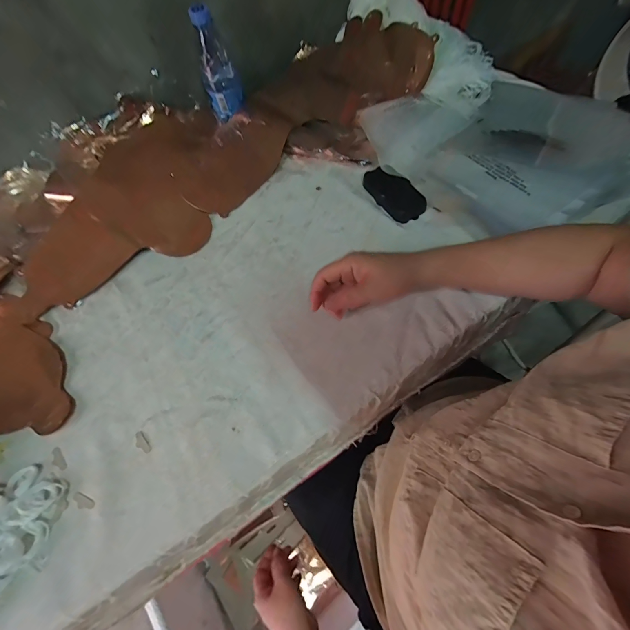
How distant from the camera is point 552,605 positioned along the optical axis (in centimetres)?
17.6

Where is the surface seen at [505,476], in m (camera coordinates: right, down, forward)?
(0.140, 0.119, 0.238)

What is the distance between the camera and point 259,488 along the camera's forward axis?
12.25 inches

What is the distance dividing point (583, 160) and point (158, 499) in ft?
2.122

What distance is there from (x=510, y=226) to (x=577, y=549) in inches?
13.94

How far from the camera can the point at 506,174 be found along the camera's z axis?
0.430 meters

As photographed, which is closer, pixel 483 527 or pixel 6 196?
pixel 483 527

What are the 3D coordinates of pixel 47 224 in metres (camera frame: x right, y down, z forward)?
(-0.393, -0.132, 0.473)

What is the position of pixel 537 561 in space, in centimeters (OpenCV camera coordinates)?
(13.1, 14.5, 19.0)

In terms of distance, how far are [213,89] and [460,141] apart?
0.422 meters

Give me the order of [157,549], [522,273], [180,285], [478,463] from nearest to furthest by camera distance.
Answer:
[478,463] < [157,549] < [522,273] < [180,285]

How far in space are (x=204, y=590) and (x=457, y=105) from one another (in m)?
1.162

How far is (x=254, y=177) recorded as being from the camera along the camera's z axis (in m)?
0.535

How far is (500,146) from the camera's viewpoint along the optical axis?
450mm

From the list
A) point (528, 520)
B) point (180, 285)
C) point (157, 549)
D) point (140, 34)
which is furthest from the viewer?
point (140, 34)

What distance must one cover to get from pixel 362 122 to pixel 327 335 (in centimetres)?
37.1

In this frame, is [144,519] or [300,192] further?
[300,192]

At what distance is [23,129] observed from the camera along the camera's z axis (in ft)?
1.634

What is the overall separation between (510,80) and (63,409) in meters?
0.786

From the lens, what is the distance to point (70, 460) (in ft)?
1.110

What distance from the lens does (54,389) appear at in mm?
376

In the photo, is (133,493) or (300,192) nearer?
(133,493)

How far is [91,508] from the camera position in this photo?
309 millimetres
